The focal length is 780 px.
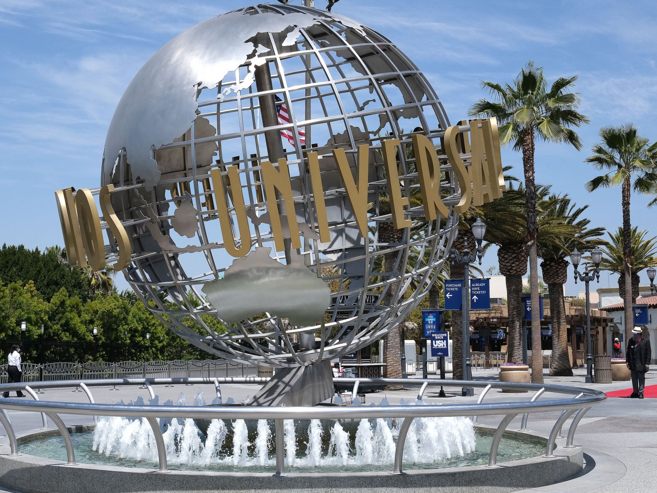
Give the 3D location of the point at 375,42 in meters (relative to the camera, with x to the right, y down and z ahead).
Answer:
(0.55, -2.37, 9.14)

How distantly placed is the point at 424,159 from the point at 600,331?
59.0 metres

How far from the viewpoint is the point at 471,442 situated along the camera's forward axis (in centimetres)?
907

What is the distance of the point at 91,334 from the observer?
40.6 meters

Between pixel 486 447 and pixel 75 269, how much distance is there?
45957mm

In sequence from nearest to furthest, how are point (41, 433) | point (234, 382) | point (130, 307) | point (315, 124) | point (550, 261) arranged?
point (315, 124), point (41, 433), point (234, 382), point (550, 261), point (130, 307)

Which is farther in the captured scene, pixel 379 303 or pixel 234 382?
pixel 234 382

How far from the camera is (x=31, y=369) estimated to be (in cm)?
2830

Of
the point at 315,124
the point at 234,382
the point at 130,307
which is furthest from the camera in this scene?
the point at 130,307

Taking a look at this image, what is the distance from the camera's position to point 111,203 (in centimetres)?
861

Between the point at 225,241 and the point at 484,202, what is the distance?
3.20 m

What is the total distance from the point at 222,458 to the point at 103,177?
11.0 feet

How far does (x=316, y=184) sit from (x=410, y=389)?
20749 mm

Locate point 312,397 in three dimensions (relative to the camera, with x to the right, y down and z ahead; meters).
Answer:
(-0.18, 1.70, 8.81)

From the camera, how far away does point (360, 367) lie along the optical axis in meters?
24.7

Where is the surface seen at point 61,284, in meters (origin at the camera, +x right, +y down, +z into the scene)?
(-16.95, 2.43, 49.29)

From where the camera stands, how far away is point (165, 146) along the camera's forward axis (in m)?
7.87

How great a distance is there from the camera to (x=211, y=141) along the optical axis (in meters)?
8.60

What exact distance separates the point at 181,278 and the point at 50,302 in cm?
3430

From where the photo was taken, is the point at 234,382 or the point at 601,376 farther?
the point at 601,376

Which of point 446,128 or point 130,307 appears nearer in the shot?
point 446,128

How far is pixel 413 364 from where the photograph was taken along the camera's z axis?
119 ft

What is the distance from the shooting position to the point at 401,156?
27.3 feet
